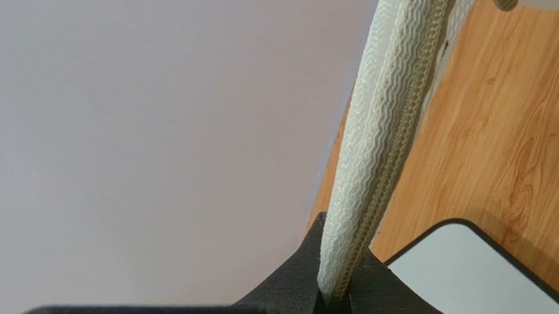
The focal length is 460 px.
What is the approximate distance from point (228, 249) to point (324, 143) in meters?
0.20

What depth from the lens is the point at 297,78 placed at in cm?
61.4

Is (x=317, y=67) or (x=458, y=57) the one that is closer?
(x=458, y=57)

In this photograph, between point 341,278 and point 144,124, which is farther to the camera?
point 144,124

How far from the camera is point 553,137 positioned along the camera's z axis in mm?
317

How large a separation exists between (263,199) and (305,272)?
54.6cm

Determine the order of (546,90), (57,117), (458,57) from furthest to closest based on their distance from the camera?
(57,117), (458,57), (546,90)

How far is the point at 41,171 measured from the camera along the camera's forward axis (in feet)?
1.76

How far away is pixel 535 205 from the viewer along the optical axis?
0.32 metres

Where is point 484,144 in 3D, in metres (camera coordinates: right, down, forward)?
(0.179, -0.012, 0.379)

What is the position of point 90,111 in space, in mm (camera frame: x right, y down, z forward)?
(-207, -51, 539)

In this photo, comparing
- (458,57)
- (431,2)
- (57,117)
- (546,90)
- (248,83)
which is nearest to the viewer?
(431,2)

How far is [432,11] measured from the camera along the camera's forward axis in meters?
0.07

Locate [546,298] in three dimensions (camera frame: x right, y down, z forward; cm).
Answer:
(16.6, 8.9, 26.2)

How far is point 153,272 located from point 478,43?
0.48 meters

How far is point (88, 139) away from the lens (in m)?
0.54

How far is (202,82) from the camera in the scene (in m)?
0.57

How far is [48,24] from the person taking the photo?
1.666 feet

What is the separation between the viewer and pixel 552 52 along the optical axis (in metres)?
0.33

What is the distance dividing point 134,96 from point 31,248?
20.9cm

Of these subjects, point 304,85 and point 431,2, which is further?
point 304,85

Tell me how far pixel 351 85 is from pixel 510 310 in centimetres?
42.7

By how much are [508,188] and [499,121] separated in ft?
0.20
